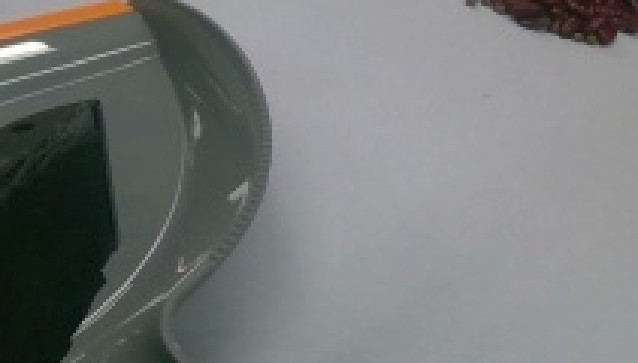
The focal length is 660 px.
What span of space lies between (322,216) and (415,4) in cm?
14.4

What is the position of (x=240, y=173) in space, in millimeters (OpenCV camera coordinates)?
(-21, -2, 178)

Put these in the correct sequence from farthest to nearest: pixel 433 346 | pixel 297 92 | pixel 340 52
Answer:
pixel 340 52, pixel 297 92, pixel 433 346

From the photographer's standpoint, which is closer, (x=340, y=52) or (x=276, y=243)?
(x=276, y=243)

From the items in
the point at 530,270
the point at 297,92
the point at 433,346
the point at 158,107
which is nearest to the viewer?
the point at 433,346

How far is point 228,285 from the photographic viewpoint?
183 millimetres

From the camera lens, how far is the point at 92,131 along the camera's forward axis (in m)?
0.08

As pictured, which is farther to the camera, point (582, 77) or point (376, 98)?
point (582, 77)

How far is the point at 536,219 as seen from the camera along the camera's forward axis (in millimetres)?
220

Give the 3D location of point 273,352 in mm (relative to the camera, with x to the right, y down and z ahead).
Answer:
(-11, 43, 172)

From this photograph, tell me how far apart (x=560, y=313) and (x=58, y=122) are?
160 mm

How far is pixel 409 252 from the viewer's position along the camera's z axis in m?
0.20

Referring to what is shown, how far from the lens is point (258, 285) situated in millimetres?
185

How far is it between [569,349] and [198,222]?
109 millimetres

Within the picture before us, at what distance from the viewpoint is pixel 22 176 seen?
73mm

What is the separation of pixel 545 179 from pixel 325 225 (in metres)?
0.09

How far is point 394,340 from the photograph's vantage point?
0.590ft

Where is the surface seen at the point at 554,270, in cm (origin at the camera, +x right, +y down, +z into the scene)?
(7.4, 2.8, 20.5)

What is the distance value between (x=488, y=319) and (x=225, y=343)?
0.07m

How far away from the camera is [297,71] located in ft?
0.83

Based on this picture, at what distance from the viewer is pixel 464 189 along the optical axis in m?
0.22

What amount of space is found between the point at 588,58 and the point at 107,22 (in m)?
0.21

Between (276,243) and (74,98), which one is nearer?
(276,243)
